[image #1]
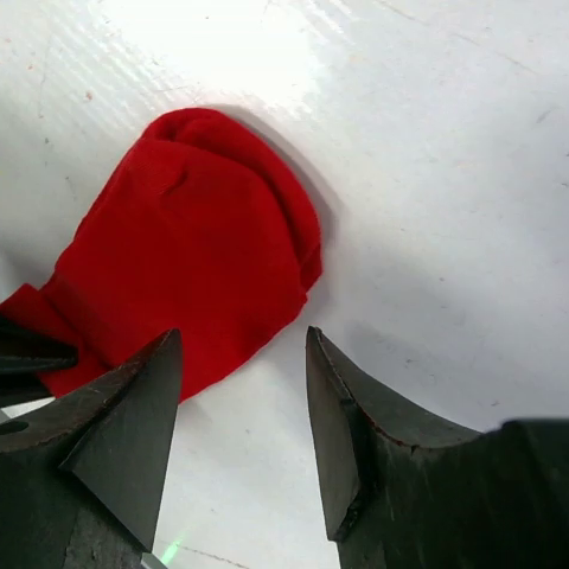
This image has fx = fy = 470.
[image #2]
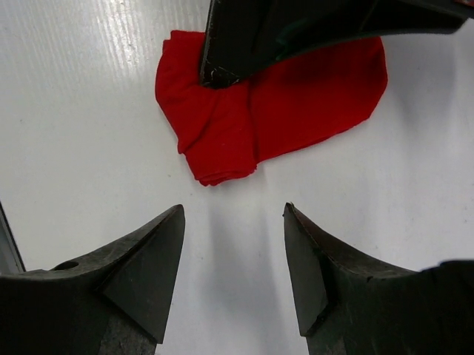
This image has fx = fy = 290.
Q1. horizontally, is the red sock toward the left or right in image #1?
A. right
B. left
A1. B

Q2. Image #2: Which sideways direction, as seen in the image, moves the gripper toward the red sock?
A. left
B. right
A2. B

